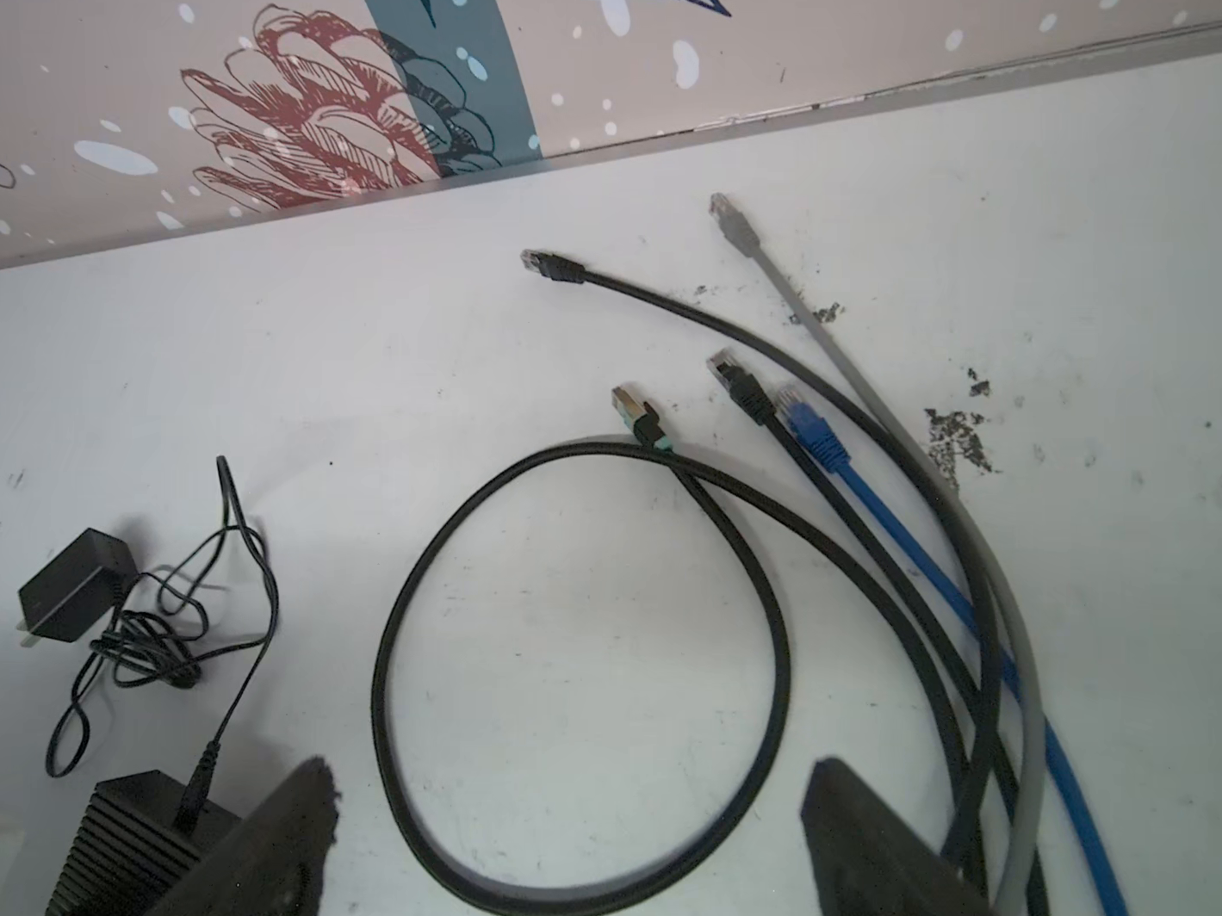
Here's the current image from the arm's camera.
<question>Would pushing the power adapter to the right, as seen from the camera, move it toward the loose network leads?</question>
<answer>Yes</answer>
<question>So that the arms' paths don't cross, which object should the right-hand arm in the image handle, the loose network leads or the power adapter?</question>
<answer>The loose network leads</answer>
